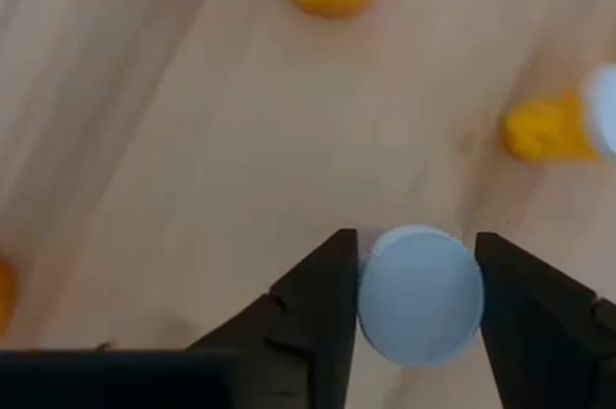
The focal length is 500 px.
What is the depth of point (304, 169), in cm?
17.1
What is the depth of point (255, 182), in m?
0.17
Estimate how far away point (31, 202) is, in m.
0.16
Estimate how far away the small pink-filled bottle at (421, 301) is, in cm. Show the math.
Real size ≈ 2.8 cm
Opposite edges: (421, 225), (421, 364)
Size in the image = 364 − 225 = 139 px
Distance from the camera = focal length × real size ÷ size in the image = 500 × 2.8 ÷ 139 = 10.1 cm
